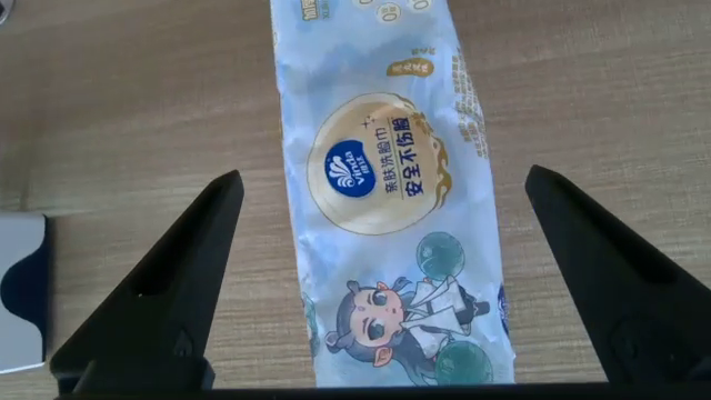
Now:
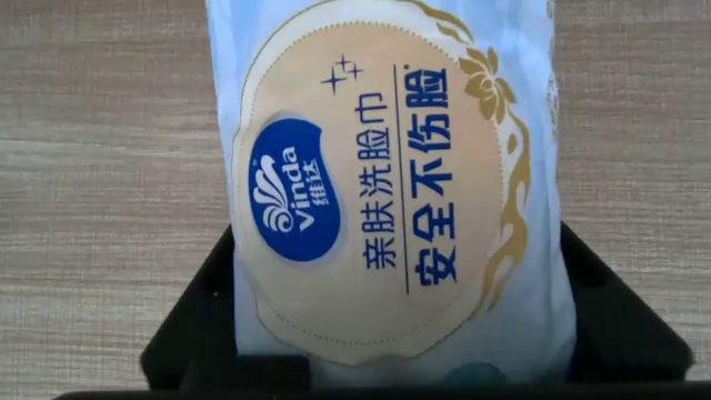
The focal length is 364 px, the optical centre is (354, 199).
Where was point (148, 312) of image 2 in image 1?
[223, 296]
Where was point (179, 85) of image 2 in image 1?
[232, 155]
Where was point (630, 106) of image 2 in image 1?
[506, 130]
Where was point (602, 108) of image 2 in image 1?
[489, 134]
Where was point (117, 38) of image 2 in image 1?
[194, 133]
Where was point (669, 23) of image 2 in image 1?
[520, 80]
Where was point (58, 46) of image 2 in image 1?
[161, 143]
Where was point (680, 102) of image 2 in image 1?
[536, 124]
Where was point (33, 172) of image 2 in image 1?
[150, 218]
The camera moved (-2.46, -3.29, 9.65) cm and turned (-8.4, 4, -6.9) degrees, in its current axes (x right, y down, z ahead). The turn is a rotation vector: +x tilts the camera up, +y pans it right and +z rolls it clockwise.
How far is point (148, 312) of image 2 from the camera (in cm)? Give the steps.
Same point in image 1: (223, 296)
Lens distortion: small
With the camera's turn undone = (223, 296) rotated by (8.4, -4, 6.9) degrees = (190, 225)
Shift in y = 225 - 312 = -87 px
Pixels from centre = 225 - 199 = 26 px
Depth = (focal length × move down - pixels from centre × move ahead) / shift = (364 × (-3.29) - 26 × 9.65) / (-87) = (-1197.56 - 250.9) / (-87) = -1448.46 / (-87) = 16.6 cm
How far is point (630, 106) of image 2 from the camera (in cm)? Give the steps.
Same point in image 1: (506, 130)
Lens distortion: small
With the camera's turn undone = (506, 130) rotated by (8.4, -4, 6.9) degrees = (492, 93)
Shift in x = 492 - 630 = -138 px
Pixels from centre = 492 - 354 = 138 px
Depth = (focal length × move right - pixels from centre × move ahead) / shift = (364 × (-2.46) - 138 × 9.65) / (-138) = (-895.44 - 1331.7) / (-138) = -2227.14 / (-138) = 16.1 cm
